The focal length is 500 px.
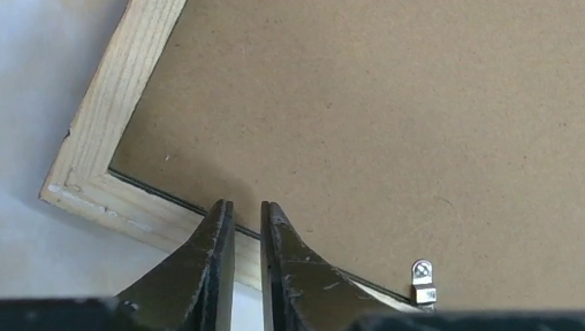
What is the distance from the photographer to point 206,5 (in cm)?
15.8

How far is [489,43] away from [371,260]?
0.09 metres

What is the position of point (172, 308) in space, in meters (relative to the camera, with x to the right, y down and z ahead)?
(-0.018, 0.021, 0.073)

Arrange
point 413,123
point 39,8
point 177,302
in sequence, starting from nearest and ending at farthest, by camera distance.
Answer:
point 177,302, point 39,8, point 413,123

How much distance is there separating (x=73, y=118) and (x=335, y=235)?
0.313 ft

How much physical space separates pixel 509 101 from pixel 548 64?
2.2 cm

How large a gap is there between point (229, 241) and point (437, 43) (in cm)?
10.4

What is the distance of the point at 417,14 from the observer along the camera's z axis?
0.18 metres

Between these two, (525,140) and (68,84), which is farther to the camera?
(525,140)

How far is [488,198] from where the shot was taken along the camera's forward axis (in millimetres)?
187

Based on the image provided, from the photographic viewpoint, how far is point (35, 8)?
148 millimetres

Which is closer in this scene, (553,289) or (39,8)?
(39,8)

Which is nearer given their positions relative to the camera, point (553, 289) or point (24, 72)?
point (24, 72)

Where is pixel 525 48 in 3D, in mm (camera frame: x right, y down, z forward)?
(85, -43, 189)

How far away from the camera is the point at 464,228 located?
185mm

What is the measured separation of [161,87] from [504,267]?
0.453 feet

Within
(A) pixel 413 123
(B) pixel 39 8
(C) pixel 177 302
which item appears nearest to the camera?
(C) pixel 177 302

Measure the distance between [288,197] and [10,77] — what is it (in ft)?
0.32

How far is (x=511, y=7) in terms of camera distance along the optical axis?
7.36 inches

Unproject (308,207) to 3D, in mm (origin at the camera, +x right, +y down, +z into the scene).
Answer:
(5, 14, 170)

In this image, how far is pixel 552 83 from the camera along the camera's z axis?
192 mm

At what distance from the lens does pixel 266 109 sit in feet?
0.54

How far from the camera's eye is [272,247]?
0.11 metres
